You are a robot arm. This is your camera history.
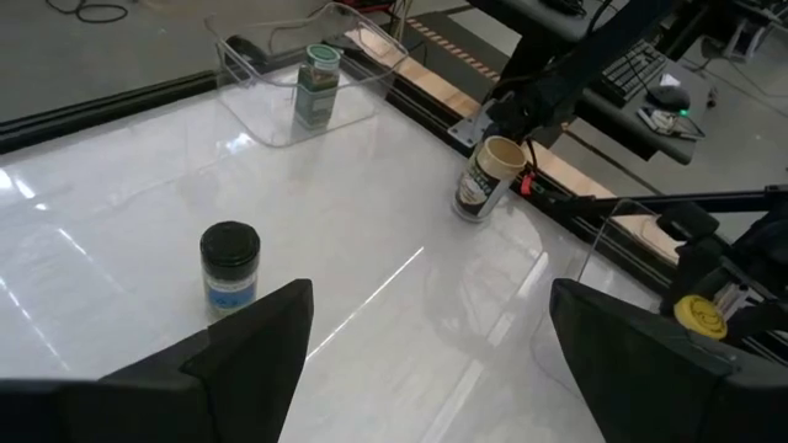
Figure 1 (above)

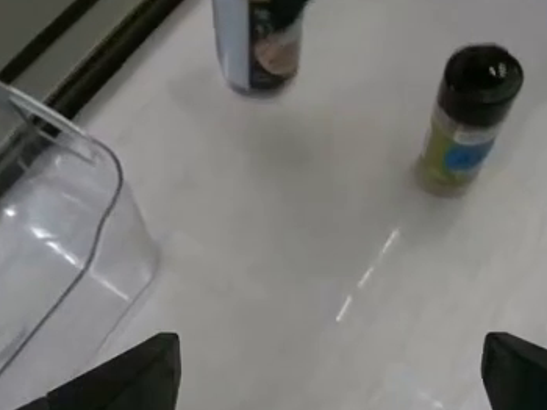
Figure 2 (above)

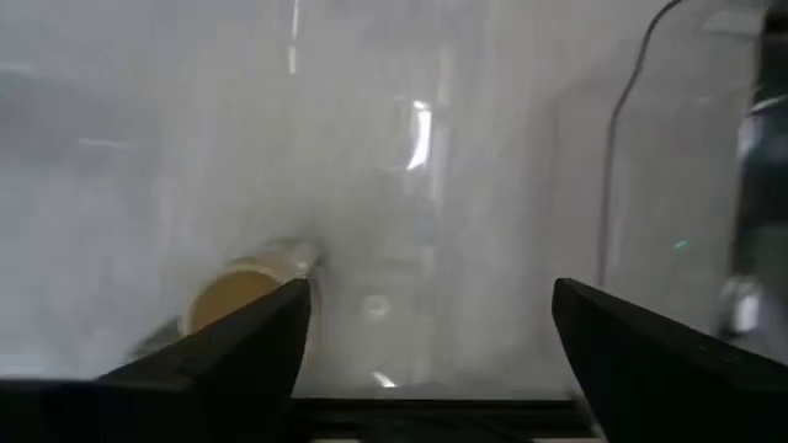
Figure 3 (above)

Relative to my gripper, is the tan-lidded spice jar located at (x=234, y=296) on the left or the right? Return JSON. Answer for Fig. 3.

{"result": "left"}

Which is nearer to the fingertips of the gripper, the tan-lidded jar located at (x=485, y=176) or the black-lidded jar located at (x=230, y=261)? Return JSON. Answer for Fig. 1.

{"result": "black-lidded jar"}

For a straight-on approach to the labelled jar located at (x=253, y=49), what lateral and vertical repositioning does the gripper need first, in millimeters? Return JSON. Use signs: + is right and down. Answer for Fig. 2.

{"right_mm": -33, "down_mm": -75}

